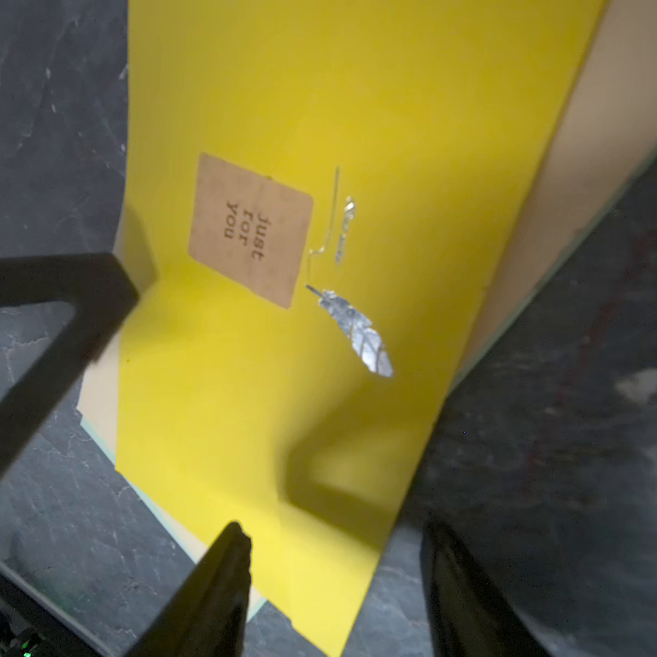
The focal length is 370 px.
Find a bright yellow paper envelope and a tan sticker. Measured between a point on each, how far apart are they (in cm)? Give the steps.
Bright yellow paper envelope: pixel (410, 94), depth: about 7.1 cm
Tan sticker: pixel (249, 213), depth: about 9.5 cm
Gap in the image plane: about 4.0 cm
Depth gap = 9.5 - 7.1 = 2.4 cm
Distance = sqrt(gap in the image plane^2 + depth gap^2) = sqrt(4.0^2 + 2.4^2) = 4.7 cm
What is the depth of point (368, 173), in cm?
7.9
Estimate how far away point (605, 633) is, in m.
0.081
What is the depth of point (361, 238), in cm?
8.3
